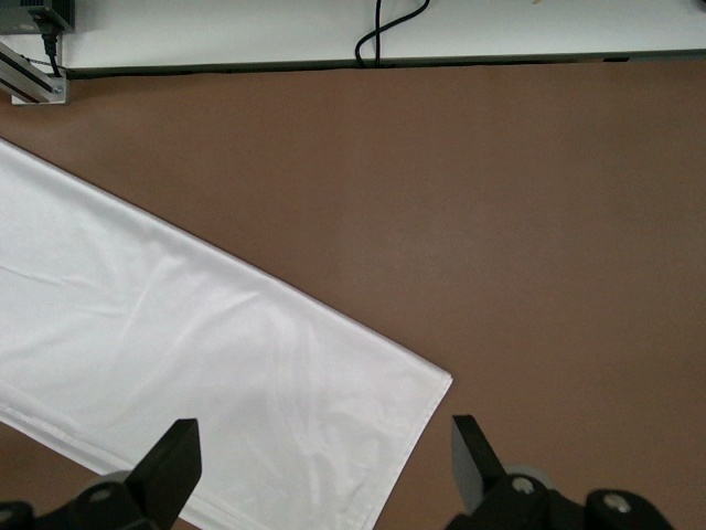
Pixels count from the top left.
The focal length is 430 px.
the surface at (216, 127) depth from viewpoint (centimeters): 64
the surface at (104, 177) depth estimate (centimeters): 63
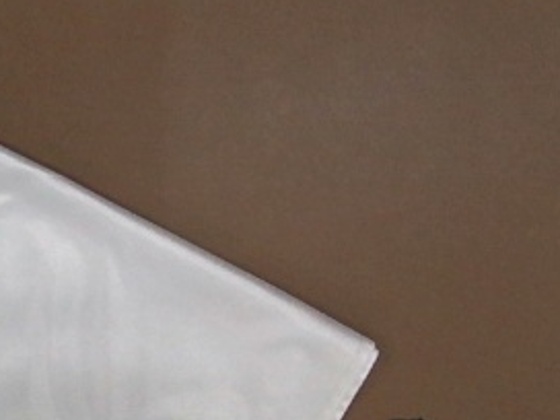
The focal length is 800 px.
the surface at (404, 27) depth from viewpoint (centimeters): 64
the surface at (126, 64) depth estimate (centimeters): 61
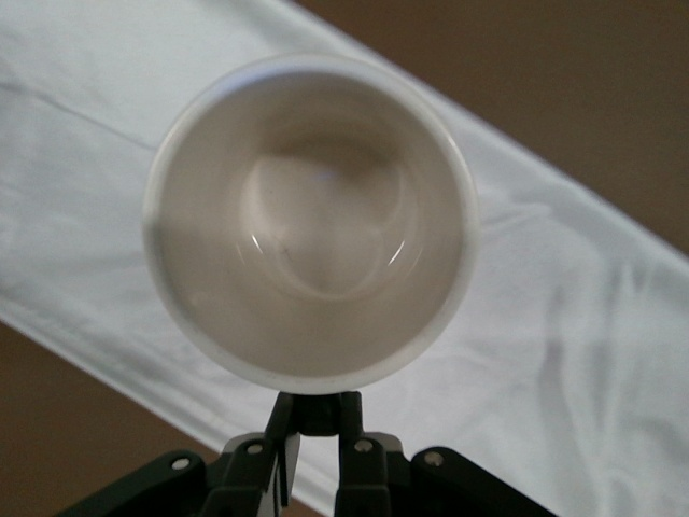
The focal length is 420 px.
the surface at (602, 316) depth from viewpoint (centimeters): 36
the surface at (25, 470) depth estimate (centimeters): 36
